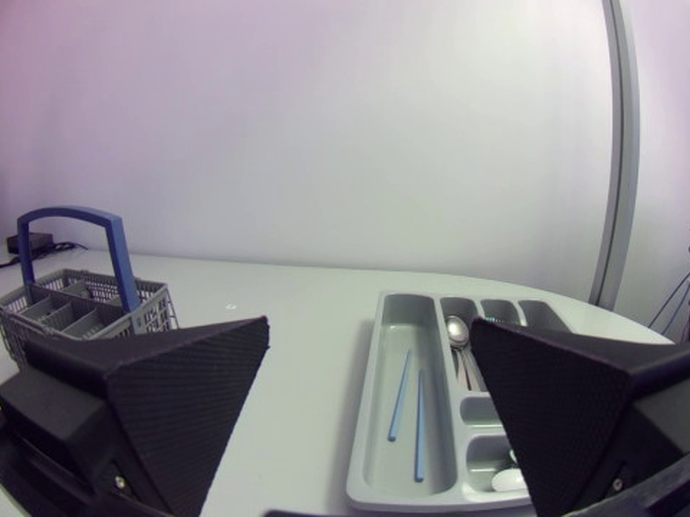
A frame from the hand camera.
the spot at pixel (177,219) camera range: 82.3 centimeters
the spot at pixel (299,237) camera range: 81.4 centimeters
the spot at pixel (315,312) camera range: 56.7 centimeters
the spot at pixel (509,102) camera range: 68.2 centimeters
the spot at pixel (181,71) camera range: 70.7 centimeters
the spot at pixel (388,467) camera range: 24.7 centimeters
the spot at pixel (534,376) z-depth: 6.3 centimeters
